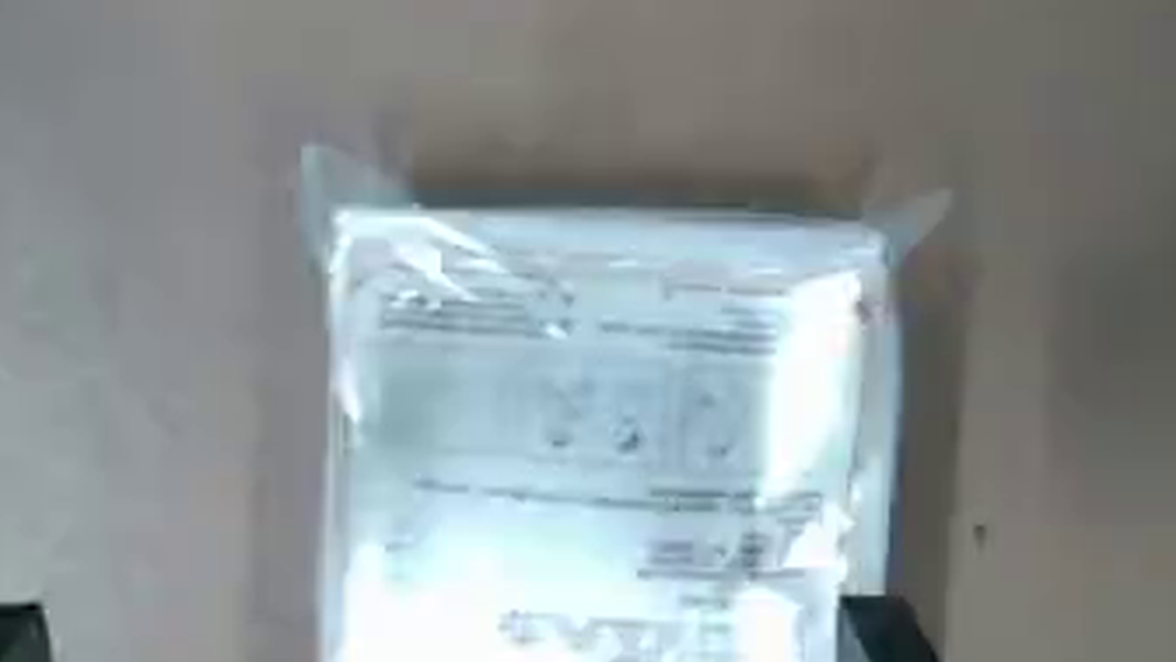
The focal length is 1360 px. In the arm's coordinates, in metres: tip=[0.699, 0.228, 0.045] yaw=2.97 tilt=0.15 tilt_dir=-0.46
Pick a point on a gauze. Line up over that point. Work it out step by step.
Gauze: pixel (596, 488)
Spot straight below the gripper: (492, 535)
Offset right in the picture ≈ 0.014 m
Offset up in the picture ≈ 0.007 m
Picture right, in the arm's axes = (cos(yaw), sin(yaw)) = (cos(2.97), sin(2.97)) = (-0.985, 0.171)
Picture up, in the arm's axes = (-sin(yaw), cos(yaw)) = (-0.171, -0.985)
Move = offset right × picture right + offset up × picture up = 0.014 × (-0.985, 0.171) + 0.007 × (-0.171, -0.985) = (-0.015, -0.005) m
New position = tip + move = (0.699, 0.228) + (-0.015, -0.005) = (0.684, 0.223) m
Length of the move = √((-0.015)² + (-0.005)²) = 0.016 m
Lined up before moving (within 0.02 m)? 0.016 < 0.02, so yes
